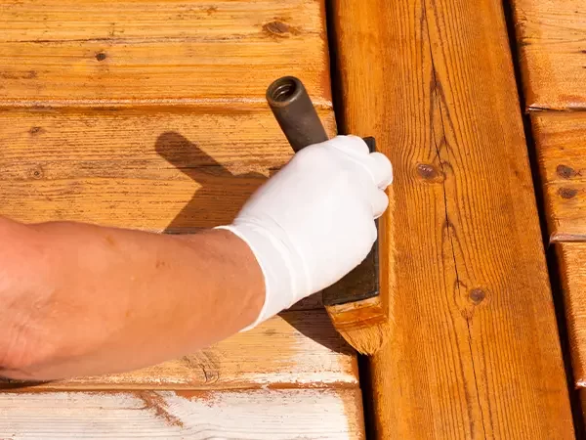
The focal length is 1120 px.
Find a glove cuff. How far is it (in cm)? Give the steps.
Location: (272, 269)
Edges: (253, 224), (286, 308)
Size in pixels = sqrt((286 - 253)**2 + (308 - 224)**2) = 90 px
True size ~ 6.4 cm
Depth = focal length * true size / size in pixels = 1120 * 6.4 / 90 = 79.6 cm
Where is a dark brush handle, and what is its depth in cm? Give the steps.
Location: (302, 137)
Edges: (284, 76), (362, 299)
Size in pixels = sqrt((362 - 284)**2 + (299 - 76)**2) = 236 px
True size ~ 17.8 cm
Depth = focal length * true size / size in pixels = 1120 * 17.8 / 236 = 84.5 cm
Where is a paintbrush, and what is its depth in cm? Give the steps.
Location: (362, 282)
Edges: (286, 76), (380, 346)
Size in pixels = sqrt((380 - 286)**2 + (346 - 76)**2) = 286 px
True size ~ 21.6 cm
Depth = focal length * true size / size in pixels = 1120 * 21.6 / 286 = 84.6 cm
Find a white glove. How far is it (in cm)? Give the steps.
Location: (314, 218)
Edges: (248, 328), (367, 148)
Size in pixels = sqrt((367 - 248)**2 + (328 - 148)**2) = 216 px
True size ~ 16.0 cm
Depth = focal length * true size / size in pixels = 1120 * 16.0 / 216 = 83.0 cm
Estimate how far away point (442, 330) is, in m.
0.885
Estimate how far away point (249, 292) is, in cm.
77.0
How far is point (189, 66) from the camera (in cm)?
100.3
